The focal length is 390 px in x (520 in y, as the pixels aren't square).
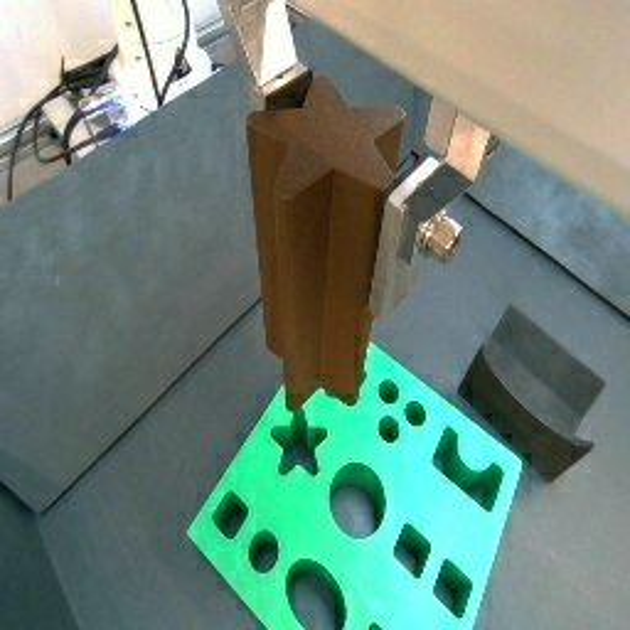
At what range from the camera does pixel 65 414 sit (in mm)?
391

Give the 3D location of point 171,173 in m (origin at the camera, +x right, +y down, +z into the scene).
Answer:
(-0.150, -0.119, 0.422)

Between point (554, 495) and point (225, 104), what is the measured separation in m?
0.493

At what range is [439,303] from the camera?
523mm

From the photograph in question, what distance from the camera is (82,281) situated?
0.376m

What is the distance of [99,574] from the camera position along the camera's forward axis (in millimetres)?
373

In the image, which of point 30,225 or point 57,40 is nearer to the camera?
point 30,225

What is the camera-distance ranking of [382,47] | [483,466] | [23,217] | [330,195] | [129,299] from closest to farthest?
1. [382,47]
2. [330,195]
3. [23,217]
4. [483,466]
5. [129,299]

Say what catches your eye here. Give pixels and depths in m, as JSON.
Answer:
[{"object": "green block", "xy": [259, 468], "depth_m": 0.372}]

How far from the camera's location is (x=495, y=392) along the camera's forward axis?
41.8cm

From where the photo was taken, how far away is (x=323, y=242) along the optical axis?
127 mm

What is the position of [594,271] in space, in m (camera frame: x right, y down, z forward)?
(0.396, -0.047, 0.526)

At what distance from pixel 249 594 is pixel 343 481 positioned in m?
0.122

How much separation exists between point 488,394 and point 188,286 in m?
0.359

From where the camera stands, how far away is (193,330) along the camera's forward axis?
47.1cm

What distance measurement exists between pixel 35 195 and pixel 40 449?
7.46 inches

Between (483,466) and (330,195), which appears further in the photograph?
(483,466)

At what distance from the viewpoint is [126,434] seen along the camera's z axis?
1.436ft
